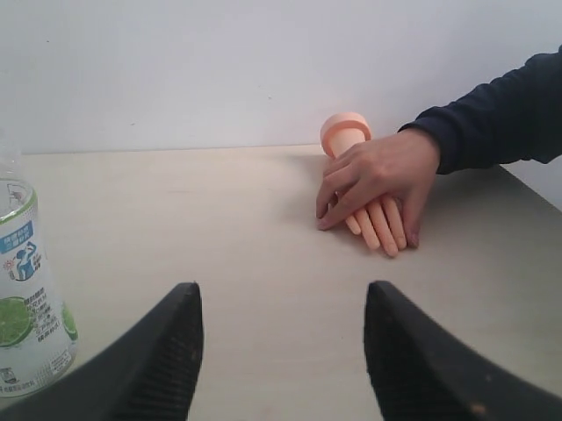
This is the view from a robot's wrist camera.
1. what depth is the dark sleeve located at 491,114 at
0.499 m
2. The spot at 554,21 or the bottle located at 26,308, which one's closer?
the bottle located at 26,308
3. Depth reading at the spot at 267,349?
0.354 m
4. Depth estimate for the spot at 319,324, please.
0.380 m
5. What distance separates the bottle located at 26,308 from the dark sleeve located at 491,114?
0.488 m
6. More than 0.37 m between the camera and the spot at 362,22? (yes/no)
yes
